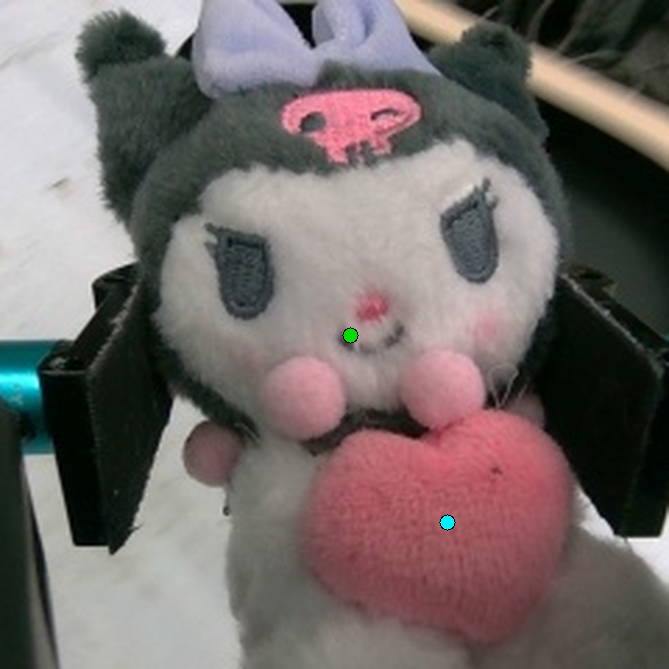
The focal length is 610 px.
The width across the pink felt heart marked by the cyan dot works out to 31 millimeters.
